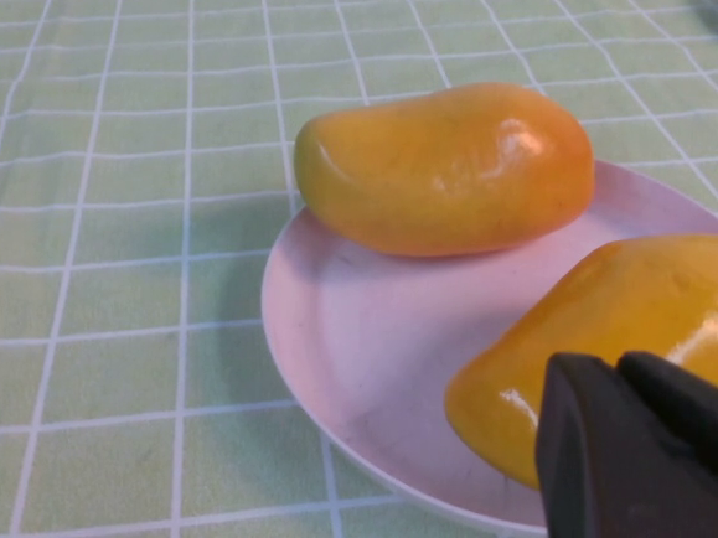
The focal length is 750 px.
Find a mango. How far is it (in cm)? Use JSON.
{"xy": [474, 166], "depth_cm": 26.5}
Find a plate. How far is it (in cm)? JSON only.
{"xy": [372, 332], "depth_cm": 27.9}
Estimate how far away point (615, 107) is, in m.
0.392
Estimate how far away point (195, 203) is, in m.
0.343
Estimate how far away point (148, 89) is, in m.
0.420
